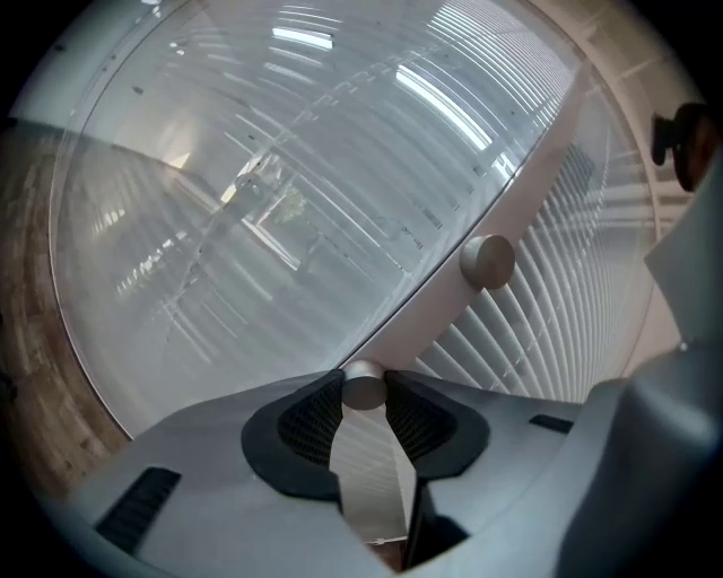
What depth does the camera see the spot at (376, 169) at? In camera coordinates, the spot at (376, 169) has a depth of 11.8 cm.
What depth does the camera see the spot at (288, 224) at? In camera coordinates, the spot at (288, 224) has a depth of 12.2 cm.
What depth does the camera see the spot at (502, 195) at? In camera coordinates, the spot at (502, 195) has a depth of 9.9 cm.
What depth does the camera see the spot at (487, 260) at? In camera coordinates, the spot at (487, 260) has a depth of 8.6 cm.
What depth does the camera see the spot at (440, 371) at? In camera coordinates, the spot at (440, 371) has a depth of 16.1 cm.
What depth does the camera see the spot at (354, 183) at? In camera coordinates, the spot at (354, 183) has a depth of 11.9 cm.
